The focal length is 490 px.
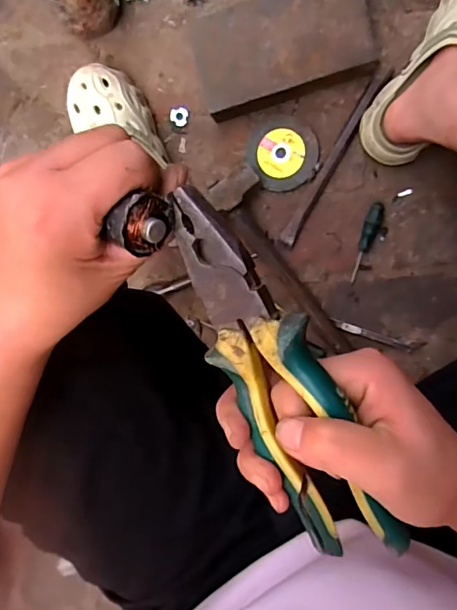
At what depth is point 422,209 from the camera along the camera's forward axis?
67.7cm

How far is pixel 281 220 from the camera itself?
0.71m

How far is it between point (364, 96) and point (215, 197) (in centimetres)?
24.2

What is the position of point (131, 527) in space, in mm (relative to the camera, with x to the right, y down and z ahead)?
(-72, 165, 362)

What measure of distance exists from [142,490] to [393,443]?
21.5cm

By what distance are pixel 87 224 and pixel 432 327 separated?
63.3 cm

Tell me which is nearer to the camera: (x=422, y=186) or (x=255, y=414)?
(x=255, y=414)

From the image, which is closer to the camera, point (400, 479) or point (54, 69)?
point (400, 479)

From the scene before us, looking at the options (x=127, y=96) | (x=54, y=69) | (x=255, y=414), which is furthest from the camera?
(x=54, y=69)

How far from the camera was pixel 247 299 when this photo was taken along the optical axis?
0.22 m

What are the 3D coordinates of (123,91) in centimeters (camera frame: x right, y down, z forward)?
(-14.2, -28.9, 65.9)

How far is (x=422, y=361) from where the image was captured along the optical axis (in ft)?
2.35

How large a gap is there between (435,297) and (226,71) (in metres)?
0.43

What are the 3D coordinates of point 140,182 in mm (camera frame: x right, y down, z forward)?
(-38, -52, 207)

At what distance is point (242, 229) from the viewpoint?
678 mm

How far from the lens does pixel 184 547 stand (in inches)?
14.90

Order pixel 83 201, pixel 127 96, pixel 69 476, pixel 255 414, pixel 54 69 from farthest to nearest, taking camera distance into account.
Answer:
pixel 54 69, pixel 127 96, pixel 69 476, pixel 255 414, pixel 83 201

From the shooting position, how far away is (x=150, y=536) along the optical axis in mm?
368

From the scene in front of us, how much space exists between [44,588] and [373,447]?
86.8 cm

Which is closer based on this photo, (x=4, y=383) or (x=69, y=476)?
(x=4, y=383)

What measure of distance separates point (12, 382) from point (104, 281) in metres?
0.07

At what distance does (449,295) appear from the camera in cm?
70.3

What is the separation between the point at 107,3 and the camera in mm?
644
